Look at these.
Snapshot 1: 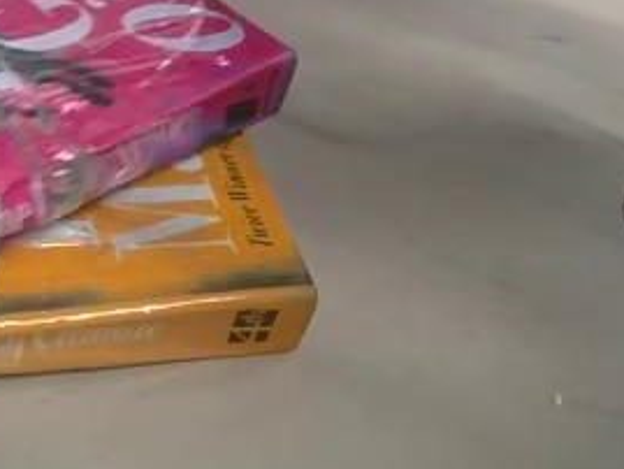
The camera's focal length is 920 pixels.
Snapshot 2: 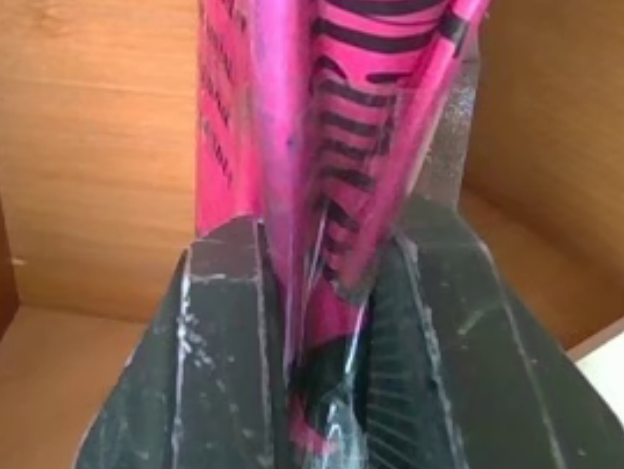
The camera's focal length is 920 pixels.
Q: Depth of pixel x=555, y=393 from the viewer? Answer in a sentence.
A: Its depth is about 6.7 cm.
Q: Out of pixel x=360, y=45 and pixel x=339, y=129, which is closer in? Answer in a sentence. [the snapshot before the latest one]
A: Pixel x=339, y=129 is closer to the camera.
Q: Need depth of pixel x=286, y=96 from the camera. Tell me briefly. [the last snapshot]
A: About 7.0 cm.
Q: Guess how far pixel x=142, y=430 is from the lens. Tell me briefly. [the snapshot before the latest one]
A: Depth: 23.0 cm.
